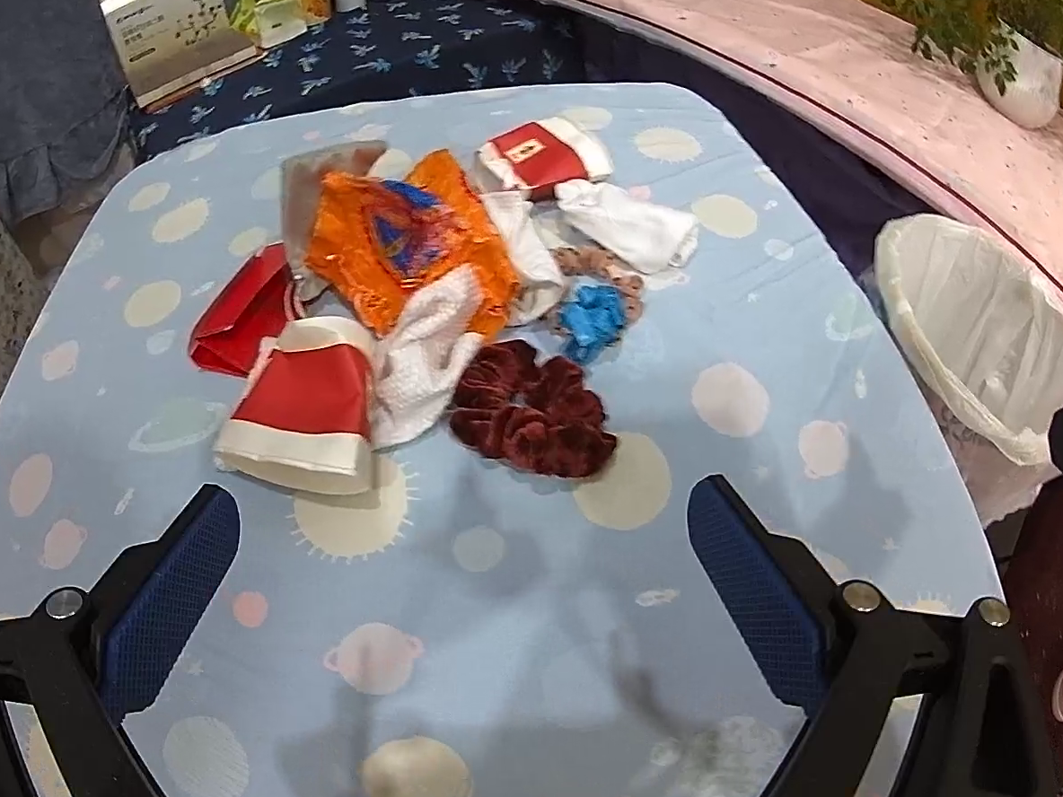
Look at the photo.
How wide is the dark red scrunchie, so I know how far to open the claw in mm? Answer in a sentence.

Edge to edge, the dark red scrunchie spans 85 mm.

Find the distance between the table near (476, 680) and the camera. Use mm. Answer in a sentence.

The distance from the camera to the table is 204 mm.

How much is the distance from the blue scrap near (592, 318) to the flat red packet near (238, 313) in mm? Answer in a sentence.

The distance separating the blue scrap and the flat red packet is roughly 199 mm.

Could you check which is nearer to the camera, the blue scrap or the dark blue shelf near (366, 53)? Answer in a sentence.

Of the dark blue shelf and the blue scrap, the one nearer the lens is the blue scrap.

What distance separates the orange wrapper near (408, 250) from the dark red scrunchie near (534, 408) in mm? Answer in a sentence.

distance from the orange wrapper to the dark red scrunchie is roughly 116 mm

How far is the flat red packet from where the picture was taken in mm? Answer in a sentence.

The z-distance from the camera to the flat red packet is 299 mm.

